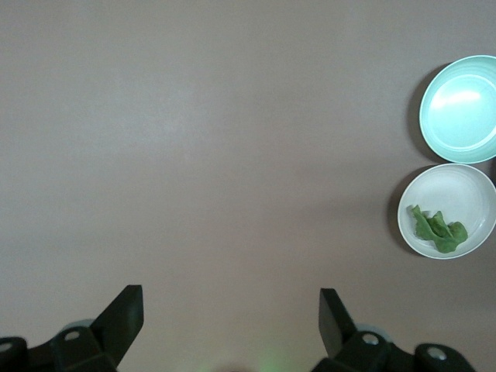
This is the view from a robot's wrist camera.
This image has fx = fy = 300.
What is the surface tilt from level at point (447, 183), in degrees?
5 deg

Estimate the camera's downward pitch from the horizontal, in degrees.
80 deg

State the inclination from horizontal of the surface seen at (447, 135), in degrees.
2 deg

